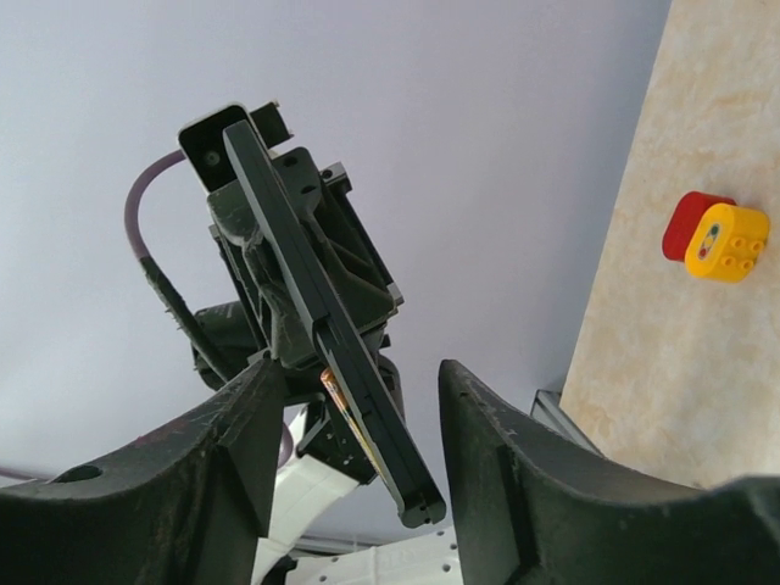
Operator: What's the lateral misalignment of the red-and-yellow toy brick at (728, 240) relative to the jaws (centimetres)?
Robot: 28.4 centimetres right
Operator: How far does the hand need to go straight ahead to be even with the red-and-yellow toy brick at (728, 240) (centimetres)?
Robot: 21.6 centimetres
